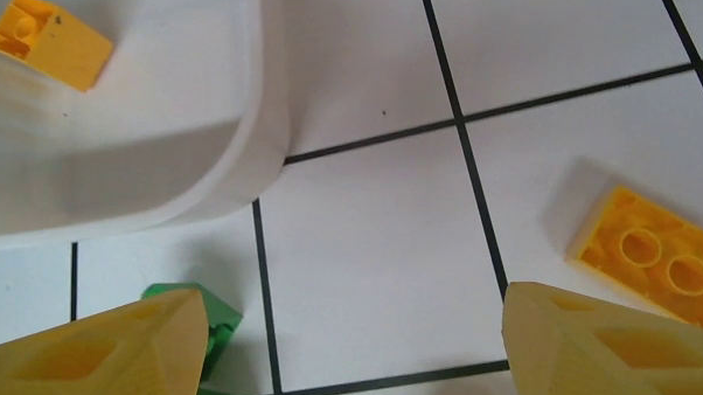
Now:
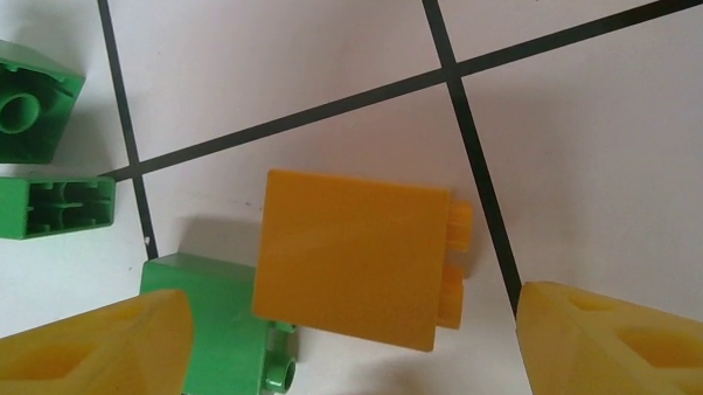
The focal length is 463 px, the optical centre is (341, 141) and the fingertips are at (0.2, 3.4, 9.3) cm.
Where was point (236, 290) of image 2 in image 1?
out of view
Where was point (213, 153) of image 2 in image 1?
[344, 394]
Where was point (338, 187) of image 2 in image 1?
out of view
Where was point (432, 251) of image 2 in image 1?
out of view
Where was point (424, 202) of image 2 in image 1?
out of view
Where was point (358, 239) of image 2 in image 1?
out of view
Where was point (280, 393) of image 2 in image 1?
out of view
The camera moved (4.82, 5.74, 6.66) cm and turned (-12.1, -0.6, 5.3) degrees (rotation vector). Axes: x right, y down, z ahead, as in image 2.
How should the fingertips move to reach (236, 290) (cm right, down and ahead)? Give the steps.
Match in image 1: out of view, so can't triangulate
Depth ≈ 11.7 cm
Right of the camera = (x - centre x) * depth / focal length = (236 - 341) * 11.7 / 463 = -2.7 cm
Down from the camera = (y - centre y) * depth / focal length = (290 - 141) * 11.7 / 463 = 3.8 cm
From the fingertips = (right, down, depth) - fingertips = (-2.7, 3.8, 11.7) - (0.2, 3.4, 9.3) = (-2.9, 0.4, 2.4) cm
Would closing now pinch that exact spot? no
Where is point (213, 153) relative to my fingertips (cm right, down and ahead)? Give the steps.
Match in image 1: (344, 394)
Lens distortion: small
Corrected for the turn = (344, 394) rotated by (12.1, 0.6, -5.3) degrees = (366, 277)
Parallax in x = 366 - 213 = 153 px
Pixels from centre = 366 - 341 = 25 px
Depth = (focal length * move right - pixels from centre * move ahead) / parallax = (463 * 4.82 - 25 * 6.66) / 153 = (2231.66 - 166.5) / 153 = 2065.16 / 153 = 13.5 cm
Right of the camera = (x - centre x) * depth / focal length = (213 - 341) * 13.5 / 463 = -3.7 cm
Down from the camera = (y - centre y) * depth / focal length = (153 - 141) * 13.5 / 463 = 0.3 cm
From the fingertips = (right, down, depth) - fingertips = (-3.7, 0.3, 13.5) - (0.2, 3.4, 9.3) = (-3.9, -3.1, 4.2) cm
Would closing now pinch that exact spot? no
